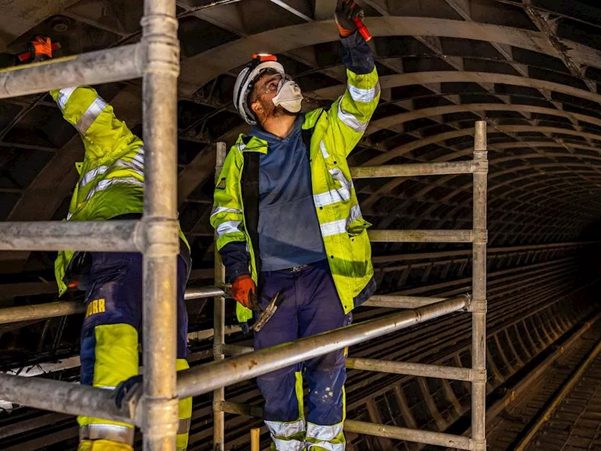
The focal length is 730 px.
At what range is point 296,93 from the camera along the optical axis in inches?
139

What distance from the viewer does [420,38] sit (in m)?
7.64

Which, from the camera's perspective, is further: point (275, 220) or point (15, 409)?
point (15, 409)

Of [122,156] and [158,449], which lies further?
[122,156]

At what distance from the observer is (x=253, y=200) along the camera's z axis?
3517mm

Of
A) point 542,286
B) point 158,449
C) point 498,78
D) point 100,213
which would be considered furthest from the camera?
point 542,286

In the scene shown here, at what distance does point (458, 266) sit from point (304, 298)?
57.2 feet

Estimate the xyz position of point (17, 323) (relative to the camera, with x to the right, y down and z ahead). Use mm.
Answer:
(-2690, 930, 6994)

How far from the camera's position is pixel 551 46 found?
6.90m

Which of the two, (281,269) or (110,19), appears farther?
(110,19)

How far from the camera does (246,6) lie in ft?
23.1

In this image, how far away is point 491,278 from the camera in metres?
19.6

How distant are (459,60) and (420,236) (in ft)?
16.1

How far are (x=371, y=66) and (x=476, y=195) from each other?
44.5 inches

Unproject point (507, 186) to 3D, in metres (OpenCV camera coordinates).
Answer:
(5.41, -1.02, 19.11)

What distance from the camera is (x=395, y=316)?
3.09 metres

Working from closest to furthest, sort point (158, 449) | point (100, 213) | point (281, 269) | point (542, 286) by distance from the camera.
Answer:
1. point (158, 449)
2. point (100, 213)
3. point (281, 269)
4. point (542, 286)

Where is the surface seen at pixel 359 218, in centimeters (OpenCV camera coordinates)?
(29, -4, 357)

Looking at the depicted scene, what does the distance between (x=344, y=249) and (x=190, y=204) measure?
683 cm

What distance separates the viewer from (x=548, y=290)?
2538 cm

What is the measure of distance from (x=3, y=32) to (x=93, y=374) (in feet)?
12.3

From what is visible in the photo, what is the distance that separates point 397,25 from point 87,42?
2.90 meters

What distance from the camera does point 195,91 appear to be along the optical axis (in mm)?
7922
